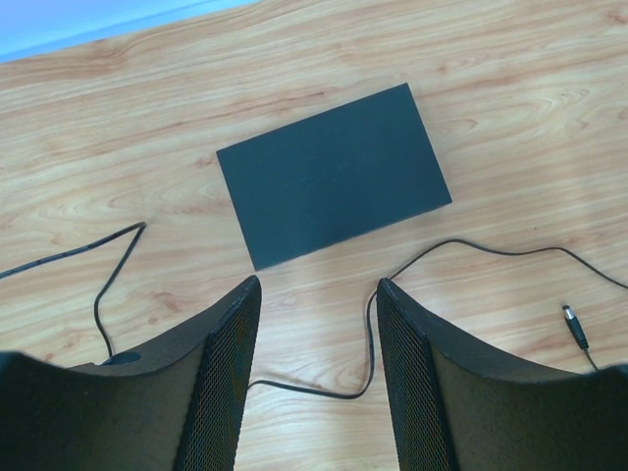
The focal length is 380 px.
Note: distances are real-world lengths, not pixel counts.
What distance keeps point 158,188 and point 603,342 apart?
0.383 meters

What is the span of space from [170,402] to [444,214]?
28.2cm

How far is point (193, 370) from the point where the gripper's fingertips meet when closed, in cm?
7.9

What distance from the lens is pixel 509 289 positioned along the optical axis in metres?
0.304

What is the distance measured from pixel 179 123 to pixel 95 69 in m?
0.093

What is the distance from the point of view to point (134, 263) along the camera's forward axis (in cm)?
32.2

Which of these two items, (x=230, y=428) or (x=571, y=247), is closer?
(x=230, y=428)

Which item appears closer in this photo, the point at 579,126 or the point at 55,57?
the point at 579,126

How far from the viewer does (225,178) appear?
0.973 feet

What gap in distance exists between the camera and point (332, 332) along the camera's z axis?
31.0cm

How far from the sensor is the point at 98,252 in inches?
12.79

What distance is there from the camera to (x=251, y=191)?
0.967 feet

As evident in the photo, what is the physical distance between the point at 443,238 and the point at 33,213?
0.351m

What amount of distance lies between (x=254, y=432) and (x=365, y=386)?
97 mm

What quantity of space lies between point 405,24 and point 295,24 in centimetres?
9.4

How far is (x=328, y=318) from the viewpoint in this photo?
0.311 metres

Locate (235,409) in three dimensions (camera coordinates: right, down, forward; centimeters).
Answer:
(-2.5, 5.0, 11.1)

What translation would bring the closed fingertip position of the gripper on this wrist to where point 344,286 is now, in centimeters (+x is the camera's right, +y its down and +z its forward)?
(2.1, 1.8, 16.3)

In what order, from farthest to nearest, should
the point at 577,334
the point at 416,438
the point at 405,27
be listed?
the point at 405,27, the point at 577,334, the point at 416,438

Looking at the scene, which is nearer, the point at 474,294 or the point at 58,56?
the point at 474,294

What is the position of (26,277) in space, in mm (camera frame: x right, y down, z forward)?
(-254, 34, 327)

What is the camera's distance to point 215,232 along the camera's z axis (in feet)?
1.052

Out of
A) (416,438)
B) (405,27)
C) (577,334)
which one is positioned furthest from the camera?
(405,27)

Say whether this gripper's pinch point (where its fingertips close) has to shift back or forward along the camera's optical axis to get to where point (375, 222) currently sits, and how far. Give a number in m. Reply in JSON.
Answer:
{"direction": "forward", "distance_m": 0.139}

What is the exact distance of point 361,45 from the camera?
324mm

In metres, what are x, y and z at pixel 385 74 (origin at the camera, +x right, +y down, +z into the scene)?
(0.054, -0.138, 0.321)

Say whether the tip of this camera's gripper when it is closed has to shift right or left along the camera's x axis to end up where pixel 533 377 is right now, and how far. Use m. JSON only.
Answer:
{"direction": "right", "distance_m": 0.034}
